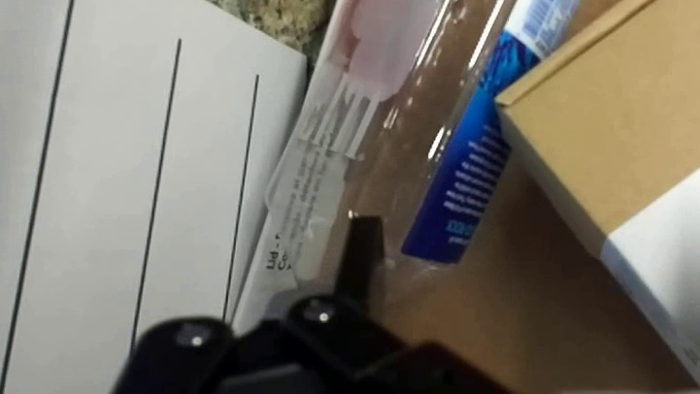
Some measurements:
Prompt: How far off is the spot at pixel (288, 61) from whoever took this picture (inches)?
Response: 12 in

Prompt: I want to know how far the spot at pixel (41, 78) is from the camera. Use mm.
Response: 210 mm

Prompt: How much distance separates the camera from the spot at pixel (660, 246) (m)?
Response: 0.19 m

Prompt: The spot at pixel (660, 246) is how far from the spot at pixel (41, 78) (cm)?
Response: 18 cm

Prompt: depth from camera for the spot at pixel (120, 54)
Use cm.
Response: 23 cm

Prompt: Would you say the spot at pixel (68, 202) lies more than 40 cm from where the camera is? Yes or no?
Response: No

